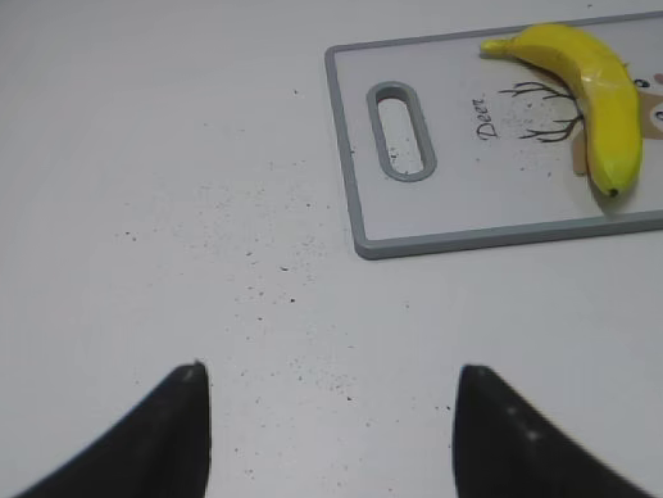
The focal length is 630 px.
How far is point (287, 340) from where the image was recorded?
1.239 ft

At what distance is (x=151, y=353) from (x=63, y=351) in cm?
5.4

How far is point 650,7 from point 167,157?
0.44 metres

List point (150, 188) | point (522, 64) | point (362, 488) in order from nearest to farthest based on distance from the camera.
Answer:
1. point (362, 488)
2. point (150, 188)
3. point (522, 64)

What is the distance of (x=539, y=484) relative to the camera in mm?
80

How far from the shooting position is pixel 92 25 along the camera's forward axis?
0.59 metres

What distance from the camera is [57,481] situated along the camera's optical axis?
7.8 centimetres

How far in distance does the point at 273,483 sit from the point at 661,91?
40.4 cm

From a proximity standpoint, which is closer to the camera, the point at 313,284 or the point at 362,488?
the point at 362,488

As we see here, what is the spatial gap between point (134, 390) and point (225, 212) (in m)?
0.14

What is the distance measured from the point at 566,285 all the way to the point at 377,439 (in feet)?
0.51

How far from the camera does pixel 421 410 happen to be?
1.144 feet

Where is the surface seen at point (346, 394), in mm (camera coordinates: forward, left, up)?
(356, -9, -82)

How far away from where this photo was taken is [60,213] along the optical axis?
0.45 meters

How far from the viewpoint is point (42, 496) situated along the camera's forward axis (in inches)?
2.94

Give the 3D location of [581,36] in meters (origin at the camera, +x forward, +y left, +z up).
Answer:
(0.481, -0.188, 0.160)

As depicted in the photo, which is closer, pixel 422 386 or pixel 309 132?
pixel 422 386

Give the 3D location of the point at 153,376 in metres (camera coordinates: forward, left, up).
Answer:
(0.367, 0.104, -0.074)

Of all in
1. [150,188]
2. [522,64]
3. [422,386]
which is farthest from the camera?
[522,64]

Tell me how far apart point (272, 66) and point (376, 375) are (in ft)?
0.98

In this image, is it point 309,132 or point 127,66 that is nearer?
point 309,132

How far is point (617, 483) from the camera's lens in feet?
0.26

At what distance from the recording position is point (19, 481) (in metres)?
0.33
